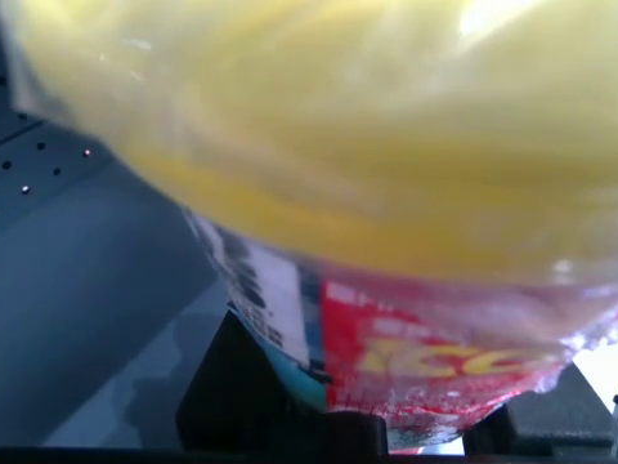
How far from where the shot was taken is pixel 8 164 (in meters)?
0.293

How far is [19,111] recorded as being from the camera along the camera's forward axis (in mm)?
284

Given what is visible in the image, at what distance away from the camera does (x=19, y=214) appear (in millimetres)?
301

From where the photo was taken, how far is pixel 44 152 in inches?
12.02

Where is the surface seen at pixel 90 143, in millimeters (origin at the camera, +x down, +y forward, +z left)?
(-67, 331, 166)

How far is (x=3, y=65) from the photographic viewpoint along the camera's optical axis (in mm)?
268

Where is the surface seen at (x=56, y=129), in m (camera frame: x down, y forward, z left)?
(-0.072, 0.307, 0.178)

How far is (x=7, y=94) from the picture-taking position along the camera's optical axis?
275 millimetres

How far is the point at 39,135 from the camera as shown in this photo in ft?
0.979

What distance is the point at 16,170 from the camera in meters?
0.293

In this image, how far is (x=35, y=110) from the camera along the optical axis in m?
0.291

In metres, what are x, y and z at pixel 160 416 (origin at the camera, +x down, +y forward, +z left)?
(0.098, 0.225, 0.078)
